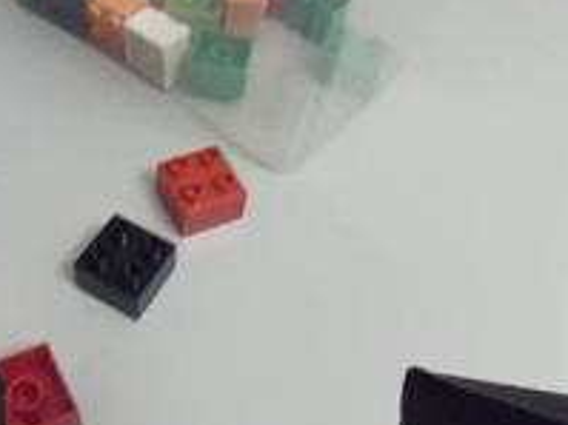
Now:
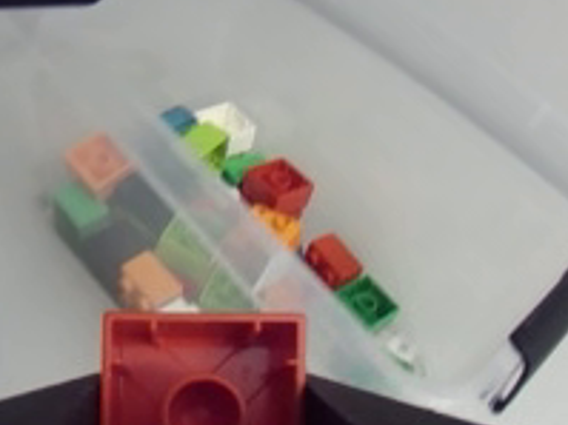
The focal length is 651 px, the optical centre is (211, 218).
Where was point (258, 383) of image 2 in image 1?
moved
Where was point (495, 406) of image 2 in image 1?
out of view
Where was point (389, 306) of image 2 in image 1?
out of view
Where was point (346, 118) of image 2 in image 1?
out of view
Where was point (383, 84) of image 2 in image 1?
out of view
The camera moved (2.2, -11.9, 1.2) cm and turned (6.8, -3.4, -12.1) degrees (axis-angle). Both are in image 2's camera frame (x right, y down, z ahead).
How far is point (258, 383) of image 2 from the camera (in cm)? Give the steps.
Match in image 1: it moved, so can't triangulate
Depth by eye ≈ 9.8 cm
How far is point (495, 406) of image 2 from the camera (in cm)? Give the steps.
Match in image 1: out of view, so can't triangulate
Depth by eye ≈ 17.6 cm
